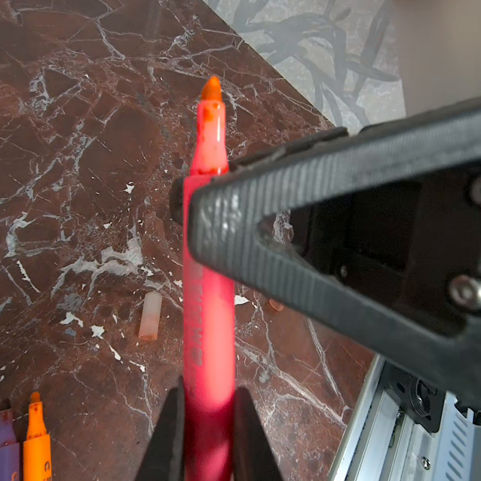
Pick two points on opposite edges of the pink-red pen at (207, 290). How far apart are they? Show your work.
Physical size: about 1.4 cm
Endpoints: (183, 290), (234, 290)
Apparent size = 234 - 183 = 51 px
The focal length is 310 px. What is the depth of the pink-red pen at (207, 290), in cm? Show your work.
Distance = focal length * physical size / apparent size = 310 * 1.4 / 51 = 8.5 cm
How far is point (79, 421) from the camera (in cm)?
21.8
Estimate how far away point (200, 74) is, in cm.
47.9
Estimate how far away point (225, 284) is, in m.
0.083
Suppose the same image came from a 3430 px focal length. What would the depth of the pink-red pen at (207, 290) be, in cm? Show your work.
Distance = focal length * physical size / apparent size = 3430 * 1.4 / 51 = 94.2 cm
